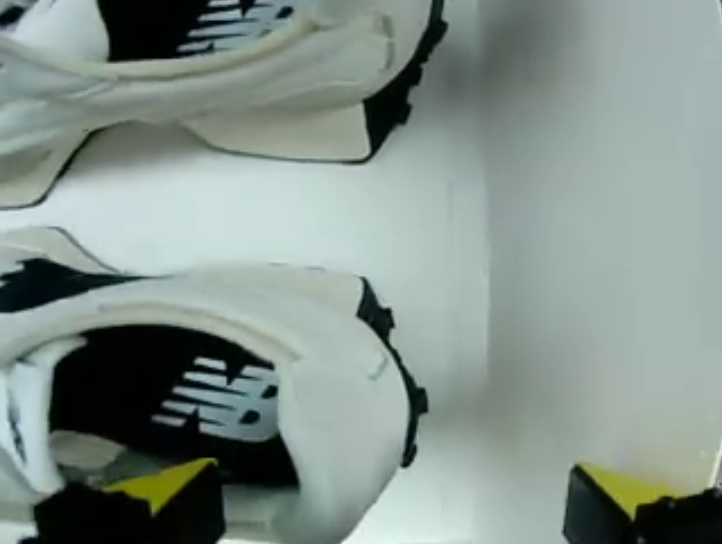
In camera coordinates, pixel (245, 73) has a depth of 0.123 metres.
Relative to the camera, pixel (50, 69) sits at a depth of 0.109 metres.
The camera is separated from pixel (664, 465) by 0.089 metres.
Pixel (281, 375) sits 0.113 metres from the camera.
